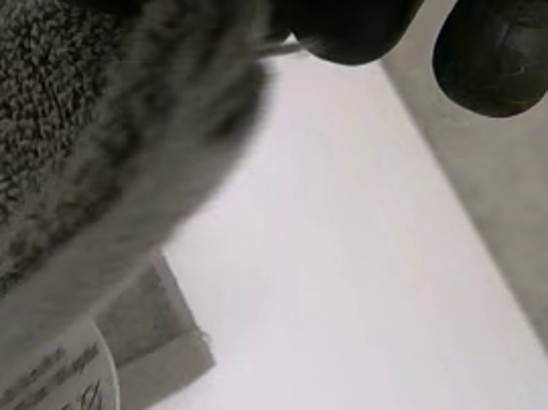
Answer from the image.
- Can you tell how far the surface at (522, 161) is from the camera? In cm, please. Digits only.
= 69.6
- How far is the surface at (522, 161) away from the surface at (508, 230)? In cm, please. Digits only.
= 6.3
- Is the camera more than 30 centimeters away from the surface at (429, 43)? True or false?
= true
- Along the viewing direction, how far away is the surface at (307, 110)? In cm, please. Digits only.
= 61.9
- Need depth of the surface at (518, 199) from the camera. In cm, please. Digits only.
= 70.4
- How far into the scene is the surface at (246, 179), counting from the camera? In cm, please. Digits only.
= 53.5
